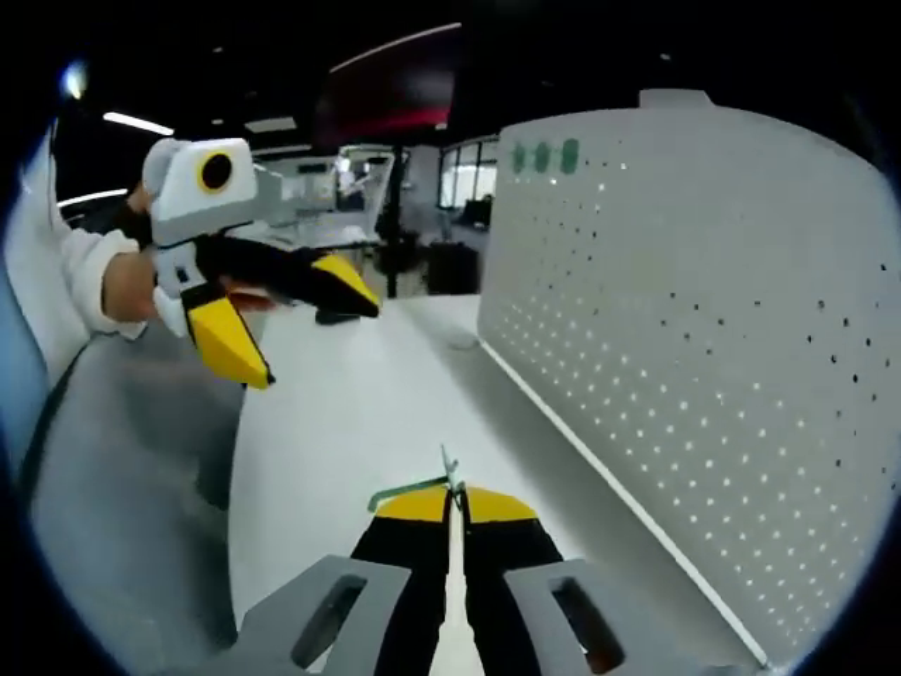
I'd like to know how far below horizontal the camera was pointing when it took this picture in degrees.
Around 27°
